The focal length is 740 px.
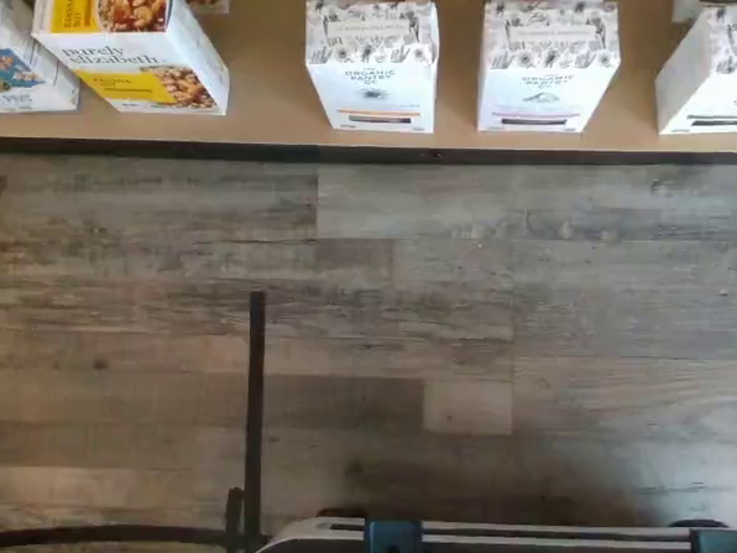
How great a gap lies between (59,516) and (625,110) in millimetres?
828

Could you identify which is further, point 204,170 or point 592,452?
point 204,170

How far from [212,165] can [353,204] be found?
0.191m

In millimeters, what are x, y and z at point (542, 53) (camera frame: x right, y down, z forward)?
(160, -204, 688)

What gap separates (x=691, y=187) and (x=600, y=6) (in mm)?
319

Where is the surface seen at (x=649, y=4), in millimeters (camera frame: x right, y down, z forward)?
(329, -318, 876)

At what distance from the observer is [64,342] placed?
3.133ft

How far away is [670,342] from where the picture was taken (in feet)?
2.885

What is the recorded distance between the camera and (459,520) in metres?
0.872

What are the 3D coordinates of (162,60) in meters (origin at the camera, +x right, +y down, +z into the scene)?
(-0.205, -0.215, 0.756)

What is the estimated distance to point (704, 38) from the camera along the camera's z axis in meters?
0.688

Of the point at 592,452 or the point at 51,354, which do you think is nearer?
the point at 592,452

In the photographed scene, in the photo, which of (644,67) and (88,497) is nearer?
(644,67)

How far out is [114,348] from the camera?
94.7cm

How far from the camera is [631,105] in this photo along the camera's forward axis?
2.813 ft

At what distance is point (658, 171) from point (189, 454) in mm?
671

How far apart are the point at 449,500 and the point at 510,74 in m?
0.487

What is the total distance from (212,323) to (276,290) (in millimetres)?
91

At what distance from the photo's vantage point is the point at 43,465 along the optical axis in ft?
3.058

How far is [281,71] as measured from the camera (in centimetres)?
90.3

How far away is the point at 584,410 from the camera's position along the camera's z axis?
876 mm
